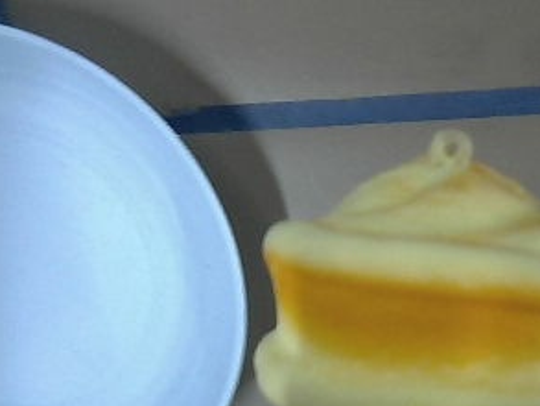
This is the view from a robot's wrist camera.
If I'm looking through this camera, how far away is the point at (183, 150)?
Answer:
30.0 cm
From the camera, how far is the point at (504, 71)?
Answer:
29.8 cm
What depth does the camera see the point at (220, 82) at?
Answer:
32.0 cm
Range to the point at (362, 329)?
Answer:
11.9 cm
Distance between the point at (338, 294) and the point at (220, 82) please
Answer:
21.0 cm
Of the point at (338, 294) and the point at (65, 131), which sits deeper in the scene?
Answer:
the point at (65, 131)
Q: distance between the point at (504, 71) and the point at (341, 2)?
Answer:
6.2 cm
